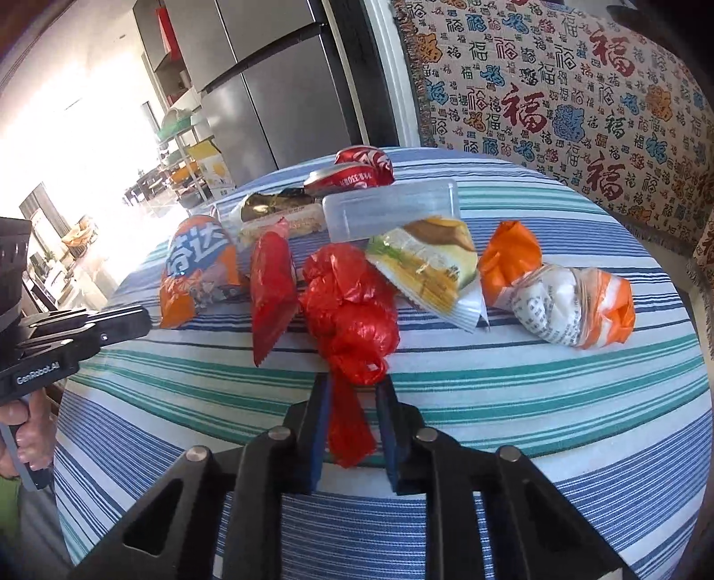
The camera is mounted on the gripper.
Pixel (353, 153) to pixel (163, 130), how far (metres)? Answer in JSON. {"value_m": 2.133}
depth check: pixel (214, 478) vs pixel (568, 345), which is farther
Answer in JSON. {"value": "pixel (568, 345)"}
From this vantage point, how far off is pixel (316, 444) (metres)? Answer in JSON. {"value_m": 0.078}
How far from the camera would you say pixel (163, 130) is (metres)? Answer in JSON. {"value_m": 1.339}
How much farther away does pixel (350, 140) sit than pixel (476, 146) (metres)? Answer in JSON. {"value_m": 0.158}
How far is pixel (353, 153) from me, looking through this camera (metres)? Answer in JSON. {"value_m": 0.214}
